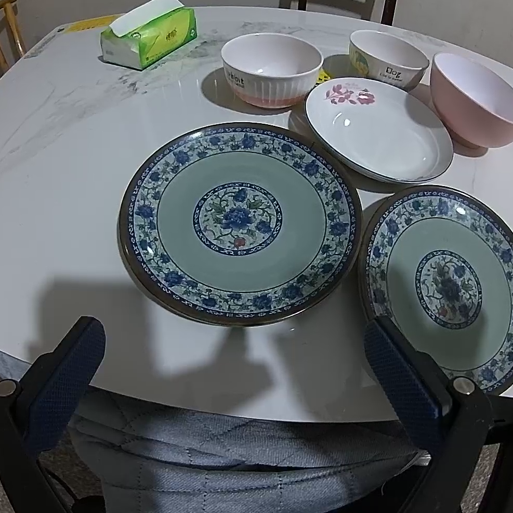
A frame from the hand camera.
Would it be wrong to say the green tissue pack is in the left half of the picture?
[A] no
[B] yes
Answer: [A] no
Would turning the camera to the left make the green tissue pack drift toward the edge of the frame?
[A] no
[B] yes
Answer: [A] no
